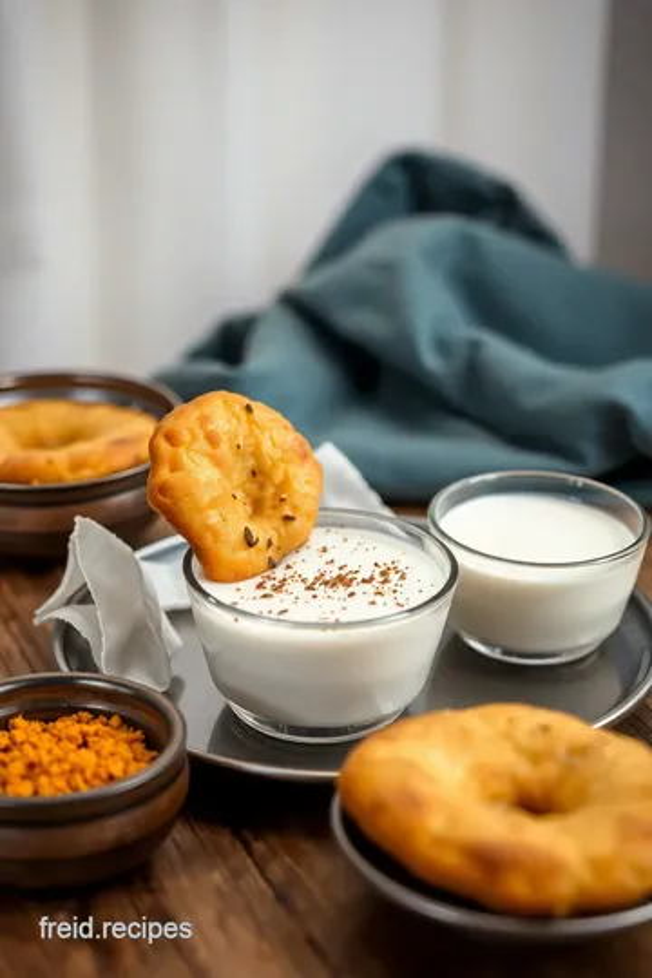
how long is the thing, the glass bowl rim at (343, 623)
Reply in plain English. Roughly 8.9 cm at its longest.
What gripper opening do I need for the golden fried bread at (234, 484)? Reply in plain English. Just about 6.2 cm.
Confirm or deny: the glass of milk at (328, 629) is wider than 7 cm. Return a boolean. True
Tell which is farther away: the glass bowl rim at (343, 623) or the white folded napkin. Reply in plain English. It would be the white folded napkin.
